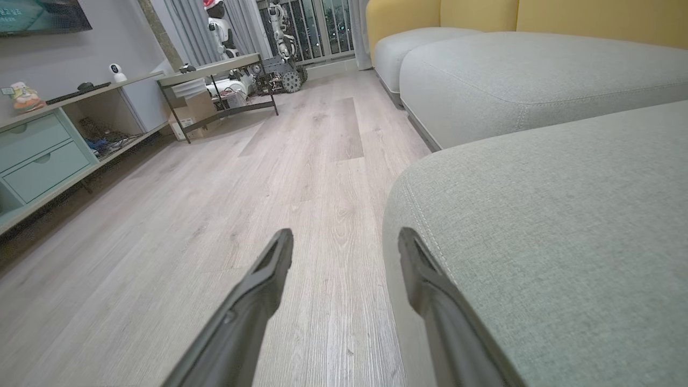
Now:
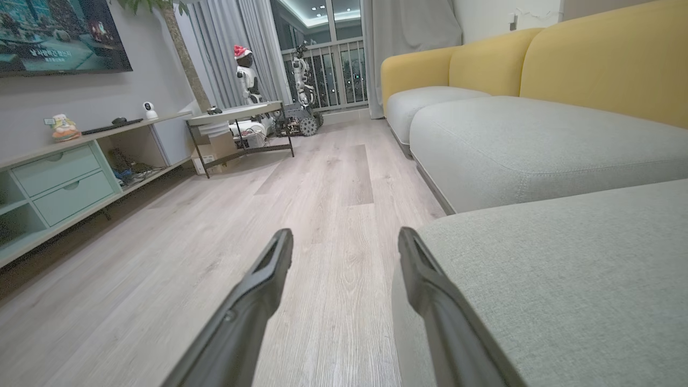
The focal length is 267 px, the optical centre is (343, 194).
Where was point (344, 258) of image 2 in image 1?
[334, 212]
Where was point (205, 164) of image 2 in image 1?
[184, 128]
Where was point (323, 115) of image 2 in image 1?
[307, 69]
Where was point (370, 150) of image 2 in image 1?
[358, 103]
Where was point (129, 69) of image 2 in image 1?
[87, 27]
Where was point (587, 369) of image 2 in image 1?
[606, 290]
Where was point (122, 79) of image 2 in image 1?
[81, 39]
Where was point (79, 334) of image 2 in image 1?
[70, 305]
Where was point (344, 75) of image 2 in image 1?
[327, 24]
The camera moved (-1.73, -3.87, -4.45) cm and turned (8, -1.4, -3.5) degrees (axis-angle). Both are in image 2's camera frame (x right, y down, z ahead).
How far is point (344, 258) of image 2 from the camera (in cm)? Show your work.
Same point in image 1: (334, 212)
Lens distortion: small
With the camera's turn undone = (334, 212) rotated by (-8, 1.4, 3.5) degrees = (338, 250)
Shift in y = 250 - 258 = -8 px, too small to triangulate
Depth by eye ≈ 93.8 cm
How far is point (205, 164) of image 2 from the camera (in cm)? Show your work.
Same point in image 1: (184, 128)
Lens distortion: small
With the camera's turn undone = (184, 128) rotated by (-8, 1.4, 3.5) degrees = (200, 158)
Shift in y = 158 - 164 = -6 px, too small to triangulate
Depth by eye ≈ 206.9 cm
